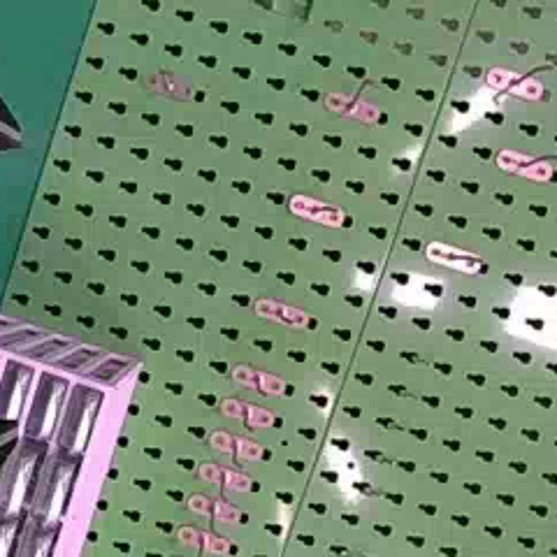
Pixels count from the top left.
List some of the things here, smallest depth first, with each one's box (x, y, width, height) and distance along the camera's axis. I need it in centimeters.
- pink pegboard hook: [485, 65, 67, 37]; 68.0 cm
- pink pegboard hook: [497, 149, 60, 34]; 68.7 cm
- pink pegboard hook: [325, 79, 56, 46]; 68.7 cm
- pink pegboard hook: [146, 70, 49, 32]; 69.4 cm
- pink pegboard hook: [288, 195, 60, 32]; 69.4 cm
- pink pegboard hook: [425, 241, 62, 35]; 69.7 cm
- pink pegboard hook: [255, 299, 58, 31]; 70.9 cm
- pink pegboard hook: [232, 364, 58, 33]; 71.0 cm
- pink pegboard hook: [220, 399, 56, 30]; 71.3 cm
- pink pegboard hook: [209, 429, 60, 33]; 71.8 cm
- pink pegboard hook: [197, 462, 56, 30]; 71.8 cm
- pink pegboard hook: [188, 494, 56, 31]; 72.1 cm

